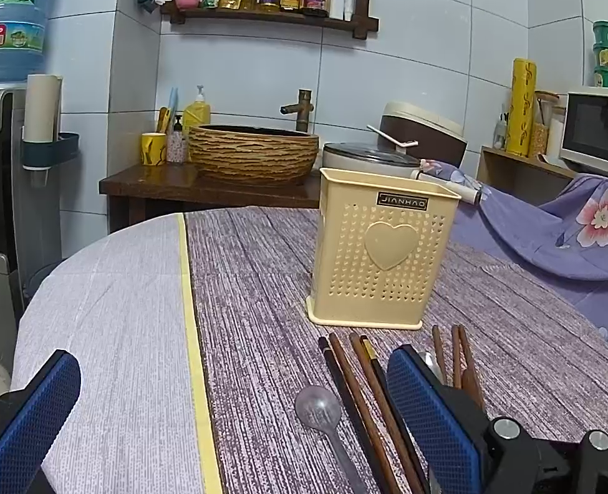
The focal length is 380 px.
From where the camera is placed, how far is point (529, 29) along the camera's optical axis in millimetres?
1235

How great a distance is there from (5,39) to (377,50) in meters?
1.208

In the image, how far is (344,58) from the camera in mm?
1273

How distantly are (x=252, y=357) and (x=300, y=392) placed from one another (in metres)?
0.067

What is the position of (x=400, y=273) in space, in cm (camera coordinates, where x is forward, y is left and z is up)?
(39.3, -10.1, -2.8)

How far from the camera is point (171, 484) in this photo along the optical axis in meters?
0.191

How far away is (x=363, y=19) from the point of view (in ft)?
3.864

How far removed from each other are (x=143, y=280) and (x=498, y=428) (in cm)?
43.0

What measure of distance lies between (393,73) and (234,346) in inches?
50.02

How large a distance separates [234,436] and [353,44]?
4.448 feet

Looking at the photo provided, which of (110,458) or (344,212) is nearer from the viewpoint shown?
(110,458)

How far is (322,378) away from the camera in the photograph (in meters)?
0.320

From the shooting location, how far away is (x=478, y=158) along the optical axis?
4.686 feet

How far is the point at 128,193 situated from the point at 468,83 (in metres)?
1.297

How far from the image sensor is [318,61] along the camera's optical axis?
1.271m

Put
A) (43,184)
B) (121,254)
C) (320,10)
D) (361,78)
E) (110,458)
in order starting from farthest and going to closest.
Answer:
(361,78) > (320,10) > (43,184) > (121,254) > (110,458)

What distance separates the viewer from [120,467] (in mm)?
192

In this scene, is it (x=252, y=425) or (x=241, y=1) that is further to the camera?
(x=241, y=1)

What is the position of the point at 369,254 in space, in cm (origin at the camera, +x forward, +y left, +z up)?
(38.1, -6.6, -0.7)

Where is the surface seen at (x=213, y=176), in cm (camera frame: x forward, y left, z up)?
(101.1, 24.3, 19.4)

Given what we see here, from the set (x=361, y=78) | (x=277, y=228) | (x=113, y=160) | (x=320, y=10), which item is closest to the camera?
(x=277, y=228)

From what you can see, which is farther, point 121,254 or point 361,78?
point 361,78

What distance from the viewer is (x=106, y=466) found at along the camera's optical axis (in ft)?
0.620
